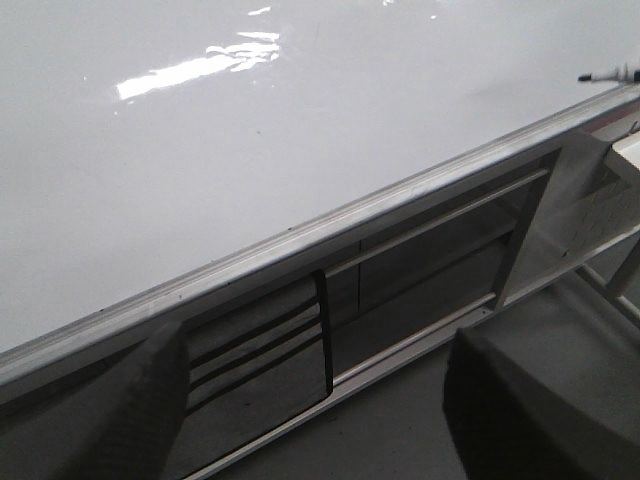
<question>How should the TCP move vertically in its camera image, up or down, to point straight at the white marker?</question>
<answer>up</answer>
<question>Give the lateral move that would center the gripper on the white marker.</question>
<answer>right: 18.5 cm</answer>
